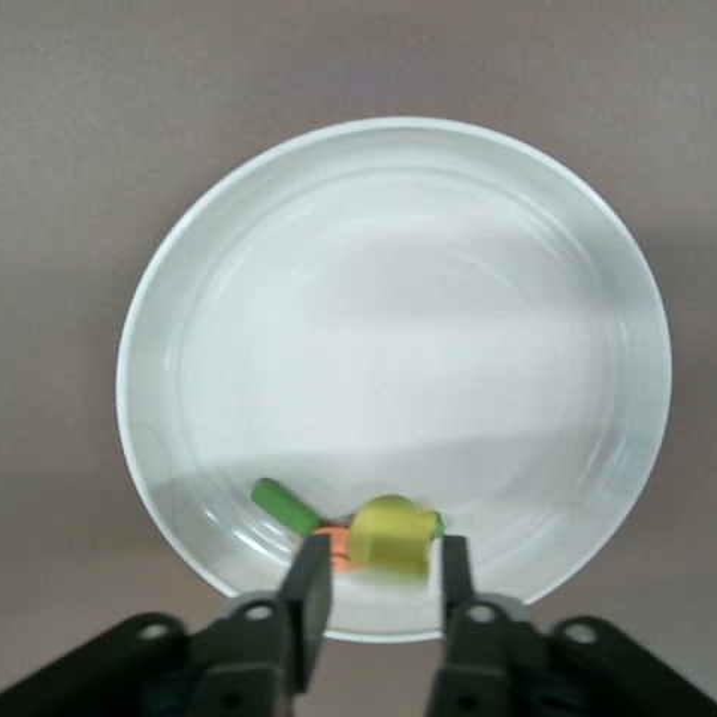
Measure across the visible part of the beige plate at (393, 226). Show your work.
Real span ≈ 19.4 cm
Opposite edges: (118, 353), (672, 364)
Apparent span = sqrt((672 - 118)^2 + (364 - 353)^2) = 554 px
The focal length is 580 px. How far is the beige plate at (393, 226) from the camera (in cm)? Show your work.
Depth = focal length * real span / apparent span = 580 * 19.4 / 554 = 20.3 cm
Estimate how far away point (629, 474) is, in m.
0.230
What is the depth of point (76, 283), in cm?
20.6
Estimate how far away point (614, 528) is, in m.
0.231
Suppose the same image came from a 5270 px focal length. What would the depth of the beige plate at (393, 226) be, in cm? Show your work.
Depth = focal length * real span / apparent span = 5270 * 19.4 / 554 = 184.5 cm
